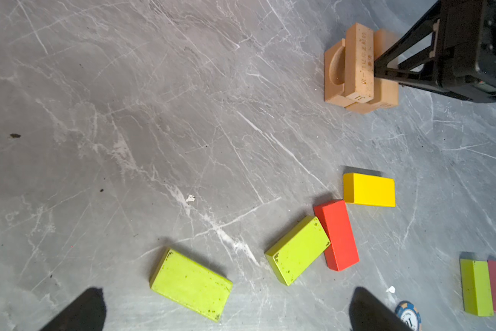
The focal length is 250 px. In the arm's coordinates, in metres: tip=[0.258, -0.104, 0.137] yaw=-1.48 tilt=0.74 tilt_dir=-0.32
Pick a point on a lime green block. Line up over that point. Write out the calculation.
Lime green block: at (182, 280)
Going straight down, the gripper lands at: (174, 256)
Error right in the picture ≈ 0.006 m
Error up in the picture ≈ -0.018 m
Picture right, in the arm's axes = (cos(yaw), sin(yaw)) = (cos(-1.48), sin(-1.48)) = (0.091, -0.996)
Picture up, in the arm's axes = (-sin(yaw), cos(yaw)) = (0.996, 0.091)
Move = error right × picture right + error up × picture up = 0.006 × (0.091, -0.996) + (-0.018) × (0.996, 0.091) = (-0.017, -0.008) m
Goal = tip + move = (0.258, -0.104) + (-0.017, -0.008) = (0.241, -0.112) m
Length of the move = √((-0.017)² + (-0.008)²) = 0.019 m
Lined up before moving (within 0.02 m)? 0.019 < 0.02, so yes
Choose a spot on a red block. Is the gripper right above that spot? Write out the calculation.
Red block: at (340, 253)
Going straight down, the gripper lands at: (174, 256)
Error right in the picture ≈ 0.163 m
Error up in the picture ≈ -0.007 m
Picture right, in the arm's axes = (cos(yaw), sin(yaw)) = (cos(-1.48), sin(-1.48)) = (0.091, -0.996)
Picture up, in the arm's axes = (-sin(yaw), cos(yaw)) = (0.996, 0.091)
Move = error right × picture right + error up × picture up = 0.163 × (0.091, -0.996) + (-0.007) × (0.996, 0.091) = (0.008, -0.163) m
Goal = tip + move = (0.258, -0.104) + (0.008, -0.163) = (0.266, -0.267) m
Length of the move = √(0.008² + (-0.163)²) = 0.163 m
Lined up (within 0.02 m)? 0.163 ≥ 0.02, so no
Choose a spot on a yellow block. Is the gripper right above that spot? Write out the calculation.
Yellow block: at (370, 191)
Going straight down, the gripper lands at: (174, 256)
Error right in the picture ≈ 0.209 m
Error up in the picture ≈ 0.051 m
Picture right, in the arm's axes = (cos(yaw), sin(yaw)) = (cos(-1.48), sin(-1.48)) = (0.091, -0.996)
Picture up, in the arm's axes = (-sin(yaw), cos(yaw)) = (0.996, 0.091)
Move = error right × picture right + error up × picture up = 0.209 × (0.091, -0.996) + 0.051 × (0.996, 0.091) = (0.070, -0.204) m
Goal = tip + move = (0.258, -0.104) + (0.070, -0.204) = (0.328, -0.308) m
Length of the move = √(0.070² + (-0.204)²) = 0.216 m
Lined up (within 0.02 m)? 0.216 ≥ 0.02, so no
